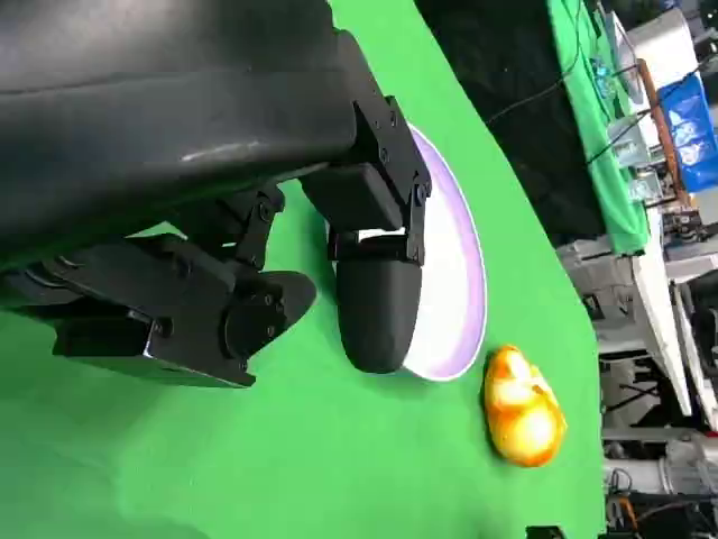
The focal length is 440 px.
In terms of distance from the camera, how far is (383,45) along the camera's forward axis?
40.1 centimetres

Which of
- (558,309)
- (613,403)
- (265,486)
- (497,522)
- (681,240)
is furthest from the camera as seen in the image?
(681,240)

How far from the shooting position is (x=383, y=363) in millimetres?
137

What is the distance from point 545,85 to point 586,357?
502mm

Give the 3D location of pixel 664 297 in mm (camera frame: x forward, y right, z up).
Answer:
(1302, 892, -78)

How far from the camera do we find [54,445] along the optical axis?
14.6 centimetres

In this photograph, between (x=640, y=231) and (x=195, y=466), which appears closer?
(x=195, y=466)

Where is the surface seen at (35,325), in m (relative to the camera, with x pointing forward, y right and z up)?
(0.151, -0.114, -0.019)

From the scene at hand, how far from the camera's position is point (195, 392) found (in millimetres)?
189

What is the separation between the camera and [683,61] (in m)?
1.643

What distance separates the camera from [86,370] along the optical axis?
160 millimetres

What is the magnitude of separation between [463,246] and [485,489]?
0.202 metres

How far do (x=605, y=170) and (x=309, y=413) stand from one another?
87.8 cm

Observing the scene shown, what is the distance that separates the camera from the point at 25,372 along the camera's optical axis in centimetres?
14.5

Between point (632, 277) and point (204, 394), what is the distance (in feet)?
3.844

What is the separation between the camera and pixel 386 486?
26.5 centimetres

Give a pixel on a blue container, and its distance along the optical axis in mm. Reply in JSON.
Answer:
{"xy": [687, 125], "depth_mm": 886}

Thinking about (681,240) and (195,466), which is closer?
(195,466)
